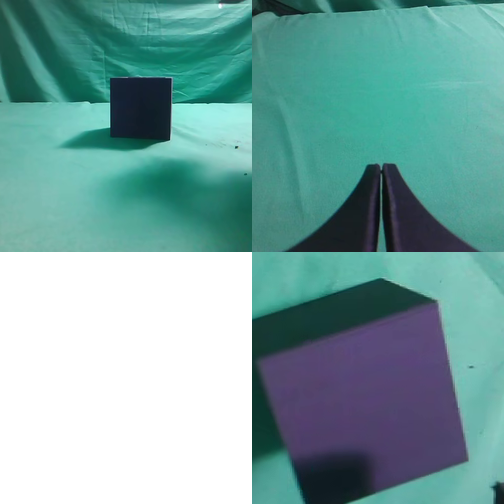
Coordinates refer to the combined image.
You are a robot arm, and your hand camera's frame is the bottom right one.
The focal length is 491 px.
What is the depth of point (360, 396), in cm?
15.6
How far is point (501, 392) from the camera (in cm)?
23.1
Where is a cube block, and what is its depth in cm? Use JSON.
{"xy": [363, 401], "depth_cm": 15.7}
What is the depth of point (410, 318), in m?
0.151
